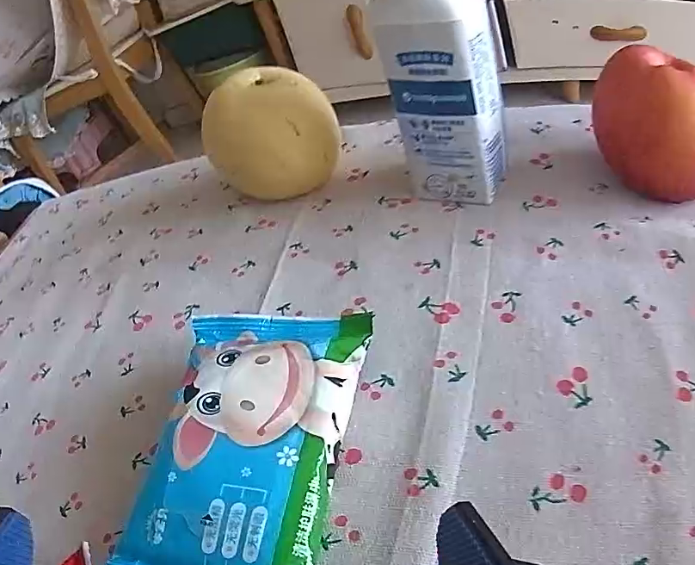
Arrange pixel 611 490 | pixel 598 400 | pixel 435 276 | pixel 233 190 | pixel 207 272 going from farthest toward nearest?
pixel 233 190, pixel 207 272, pixel 435 276, pixel 598 400, pixel 611 490

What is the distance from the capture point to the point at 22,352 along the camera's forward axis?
27.9cm

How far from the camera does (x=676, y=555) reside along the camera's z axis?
123 millimetres

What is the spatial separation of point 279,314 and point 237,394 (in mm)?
70

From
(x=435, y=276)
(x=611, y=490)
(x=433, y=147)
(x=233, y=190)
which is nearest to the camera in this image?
(x=611, y=490)

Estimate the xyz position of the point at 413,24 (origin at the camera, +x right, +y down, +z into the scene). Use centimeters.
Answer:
(3.3, -11.4, 21.5)

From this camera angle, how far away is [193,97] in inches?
63.26

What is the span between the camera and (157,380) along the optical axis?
0.760 feet

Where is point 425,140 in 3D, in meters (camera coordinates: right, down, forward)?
(0.040, -0.070, 0.256)

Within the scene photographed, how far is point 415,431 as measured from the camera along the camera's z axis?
180mm

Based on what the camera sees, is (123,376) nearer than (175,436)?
No

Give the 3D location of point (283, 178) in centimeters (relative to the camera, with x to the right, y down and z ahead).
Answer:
(-3.5, -5.9, 29.7)

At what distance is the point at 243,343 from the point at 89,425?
0.304ft

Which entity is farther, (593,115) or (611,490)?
(593,115)

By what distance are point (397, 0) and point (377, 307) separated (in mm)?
138

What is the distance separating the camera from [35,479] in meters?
0.20

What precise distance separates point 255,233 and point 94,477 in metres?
0.16

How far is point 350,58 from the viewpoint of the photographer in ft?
4.25

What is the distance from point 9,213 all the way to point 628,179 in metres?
0.58

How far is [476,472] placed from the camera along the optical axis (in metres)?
0.16

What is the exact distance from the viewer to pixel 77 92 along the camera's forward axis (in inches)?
47.89

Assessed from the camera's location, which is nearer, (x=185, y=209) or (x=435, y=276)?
(x=435, y=276)

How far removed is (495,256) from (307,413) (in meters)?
0.12
